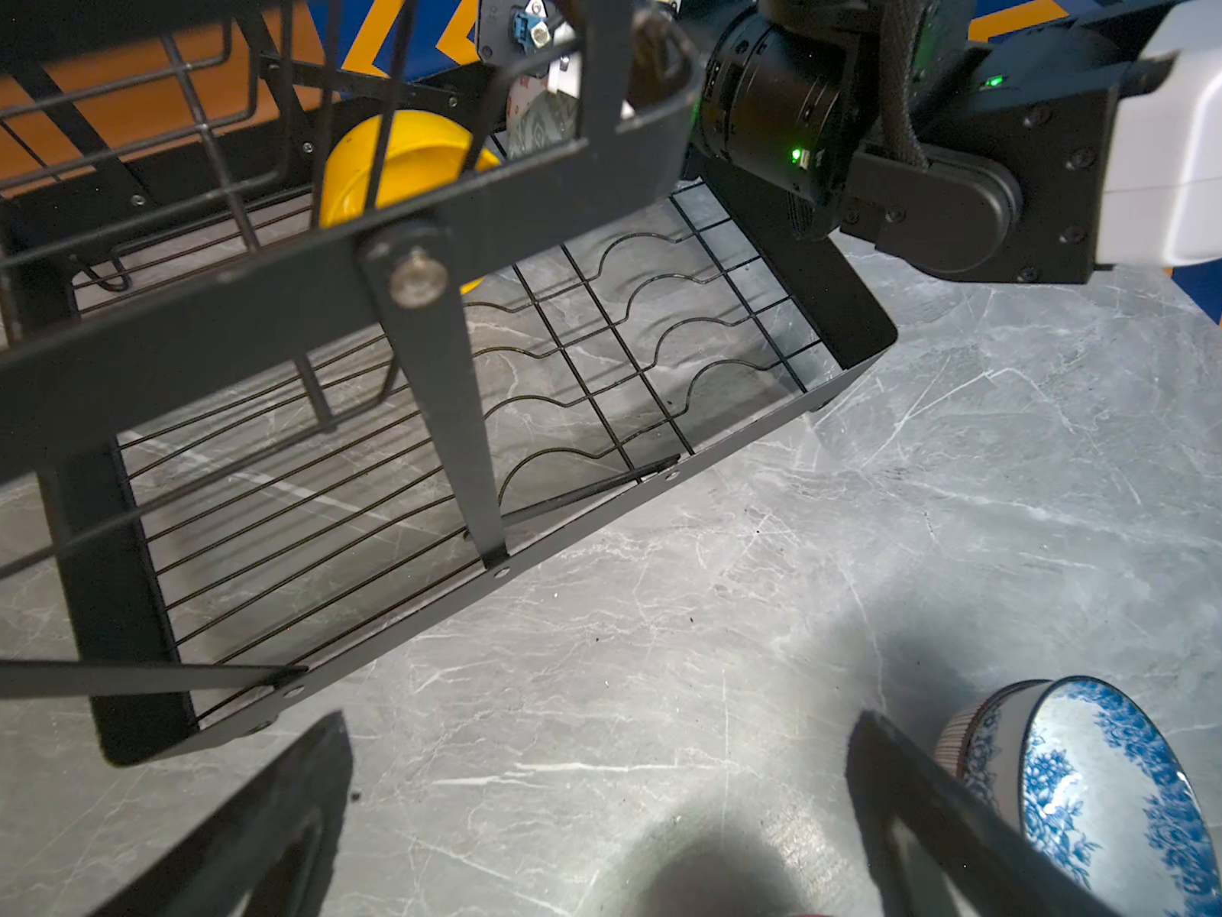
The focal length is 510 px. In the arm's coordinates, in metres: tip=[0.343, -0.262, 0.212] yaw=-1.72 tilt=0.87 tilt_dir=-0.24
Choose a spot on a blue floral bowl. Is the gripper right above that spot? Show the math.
Blue floral bowl: at (1057, 750)
Spot straight below the gripper: (558, 705)
Error right in the picture: about 0.253 m
Error up in the picture: about -0.021 m
Picture right, in the arm's axes = (cos(yaw), sin(yaw)) = (cos(-1.72), sin(-1.72)) = (-0.149, -0.989)
Picture up, in the arm's axes = (-sin(yaw), cos(yaw)) = (0.989, -0.149)
Move = error right * picture right + error up * picture up = 0.253 * (-0.149, -0.989) + (-0.021) * (0.989, -0.149) = (-0.058, -0.247) m
New position = tip + move = (0.343, -0.262) + (-0.058, -0.247) = (0.285, -0.509) m
Distance to move = sqrt((-0.058)^2 + (-0.247)^2) = 0.254 m
Lined up (within 0.02 m)? 0.254 >= 0.02, so no
